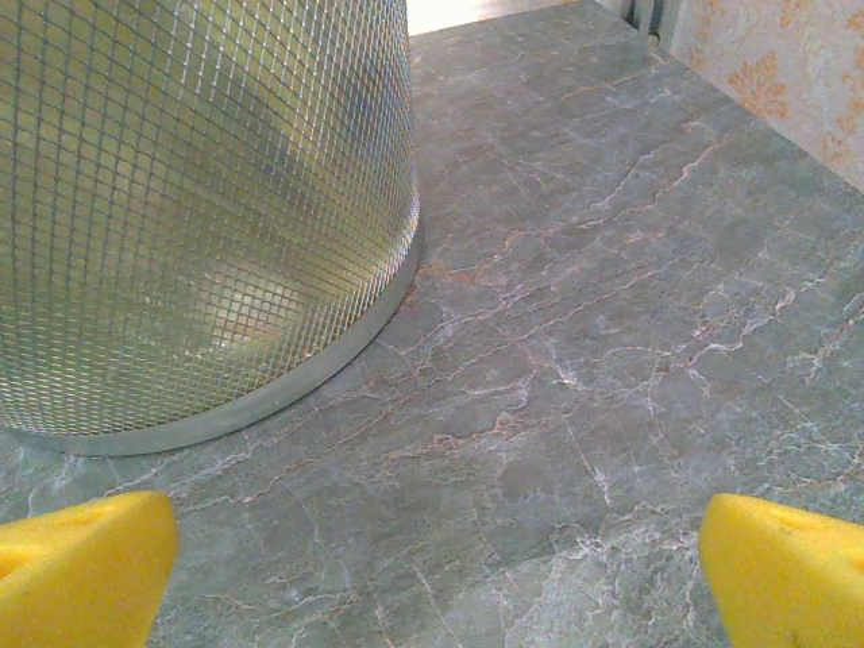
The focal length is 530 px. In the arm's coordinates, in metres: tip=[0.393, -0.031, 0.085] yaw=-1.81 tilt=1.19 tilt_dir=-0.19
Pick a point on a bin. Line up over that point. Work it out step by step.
Bin: at (203, 203)
Spot straight below the gripper: (471, 615)
Error right in the image ≈ -0.056 m
Error up in the image ≈ 0.073 m
Image right, in the arm's axes = (cos(yaw), sin(yaw)) = (cos(-1.81), sin(-1.81)) = (-0.237, -0.972)
Image up, in the arm's axes = (-sin(yaw), cos(yaw)) = (0.972, -0.237)
Move = error right * image right + error up * image up = -0.056 * (-0.237, -0.972) + 0.073 * (0.972, -0.237) = (0.084, 0.037) m
Goal = tip + move = (0.393, -0.031) + (0.084, 0.037) = (0.477, 0.006) m
Distance to move = sqrt(0.084^2 + 0.037^2) = 0.092 m
Lined up to begin with (within 0.02 m)? 0.092 >= 0.02, so no
